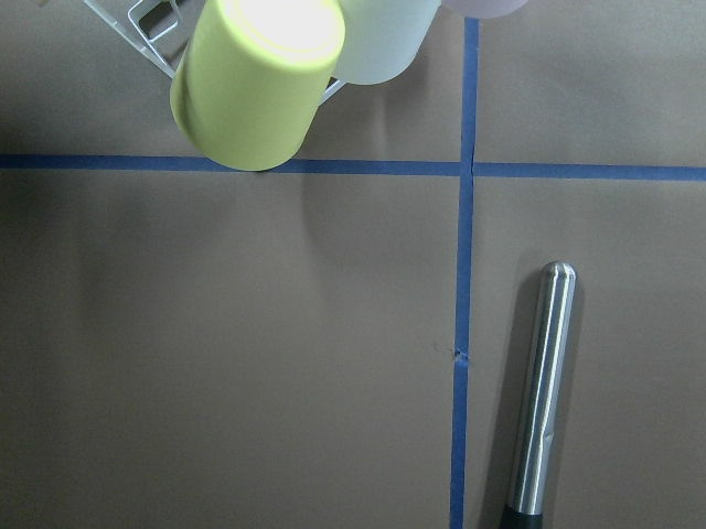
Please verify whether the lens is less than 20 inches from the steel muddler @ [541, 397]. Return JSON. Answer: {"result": true}
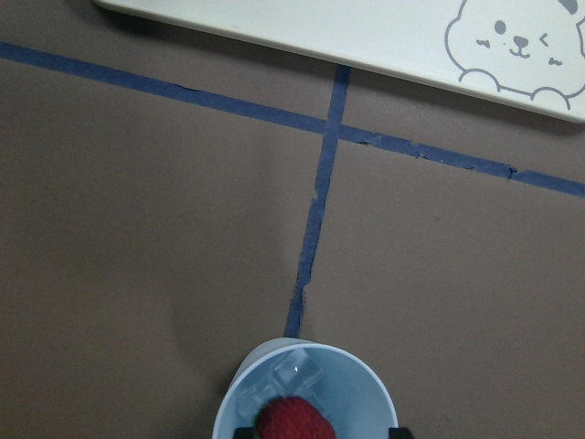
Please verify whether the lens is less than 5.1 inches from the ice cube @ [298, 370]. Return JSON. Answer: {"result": false}
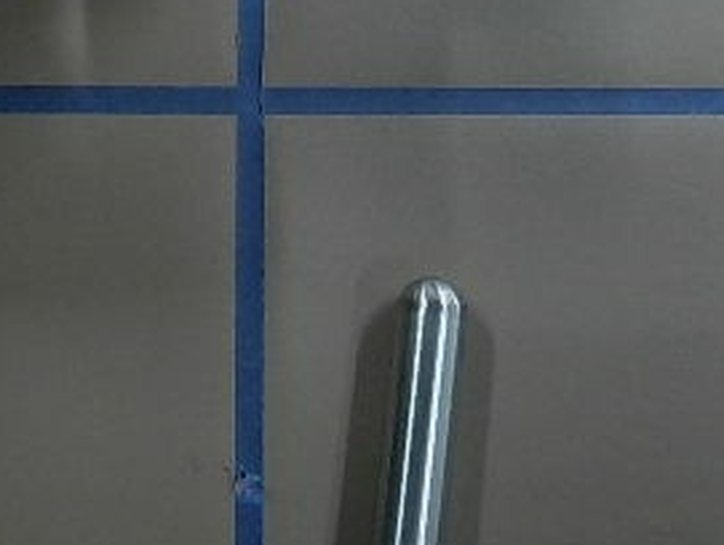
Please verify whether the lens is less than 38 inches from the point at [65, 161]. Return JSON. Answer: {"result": true}
